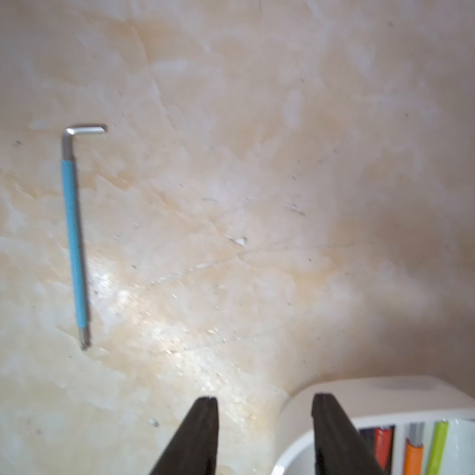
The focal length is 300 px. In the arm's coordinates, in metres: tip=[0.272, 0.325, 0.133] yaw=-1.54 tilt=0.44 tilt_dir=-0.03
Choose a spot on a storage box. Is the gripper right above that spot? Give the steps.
Storage box: pixel (385, 393)
Where the gripper would land: (254, 322)
Gap right in the image: about 0.082 m
Gap up in the image: about -0.034 m
Image right, in the arm's axes = (cos(yaw), sin(yaw)) = (cos(-1.54), sin(-1.54)) = (0.031, -1.000)
Image up, in the arm's axes = (-sin(yaw), cos(yaw)) = (1.000, 0.031)
Move = gap right * image right + gap up * image up = 0.082 * (0.031, -1.000) + (-0.034) * (1.000, 0.031) = (-0.031, -0.083) m
Goal = tip + move = (0.272, 0.325) + (-0.031, -0.083) = (0.241, 0.242) m
Length of the move = sqrt((-0.031)^2 + (-0.083)^2) = 0.089 m
Lined up (within 0.02 m)? 0.089 >= 0.02, so no
